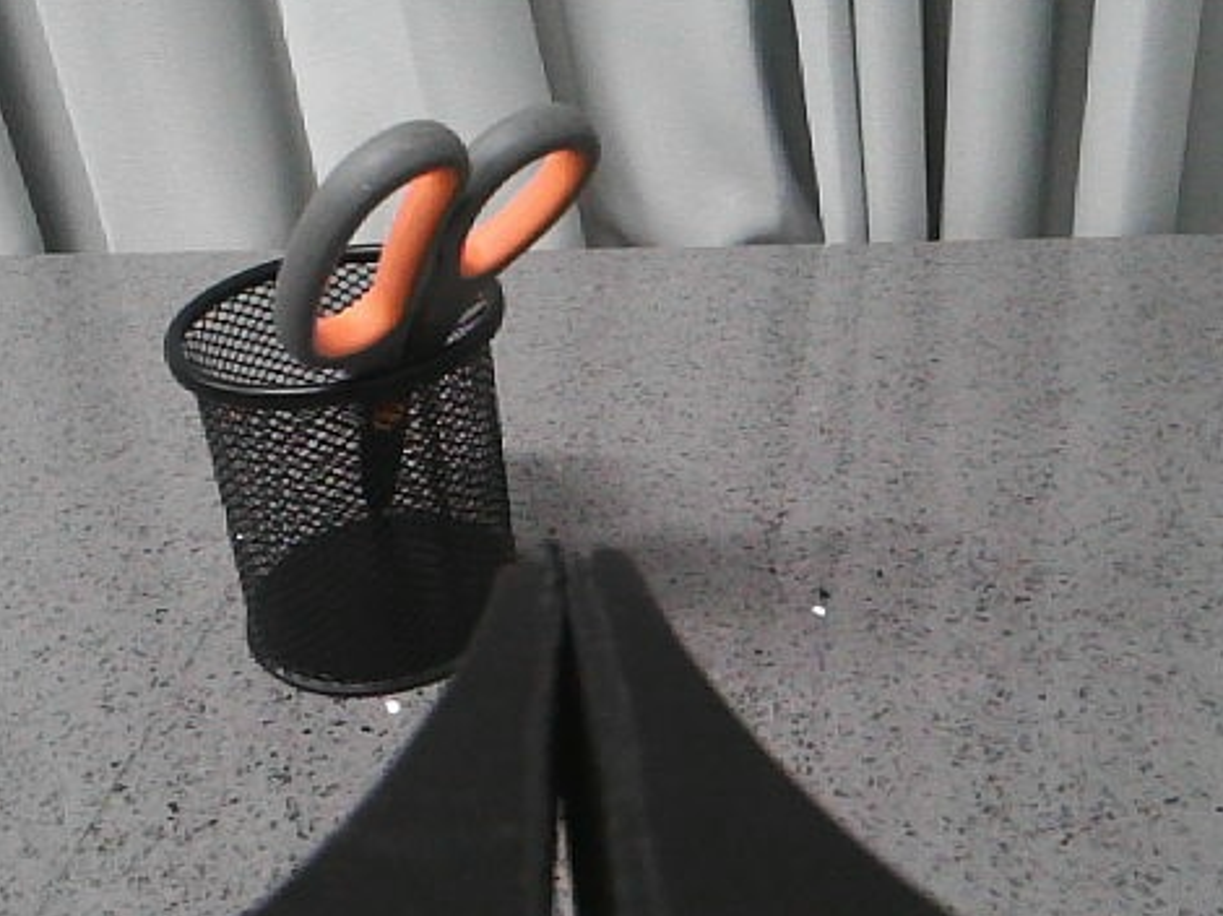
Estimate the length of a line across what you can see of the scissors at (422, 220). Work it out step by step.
Real size ~ 7.2 cm
Edges: (298, 357), (522, 110)
Size in the image = sqrt((522 - 298)**2 + (357 - 110)**2) = 333 px
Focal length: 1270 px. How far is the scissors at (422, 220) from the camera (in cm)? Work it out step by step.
Distance = focal length * real size / size in the image = 1270 * 7.2 / 333 = 27.5 cm
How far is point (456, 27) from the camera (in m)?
0.57
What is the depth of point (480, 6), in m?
0.57
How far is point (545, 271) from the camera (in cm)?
58.2
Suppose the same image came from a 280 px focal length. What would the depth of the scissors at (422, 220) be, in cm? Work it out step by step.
Distance = focal length * real size / size in the image = 280 * 7.2 / 333 = 6.1 cm
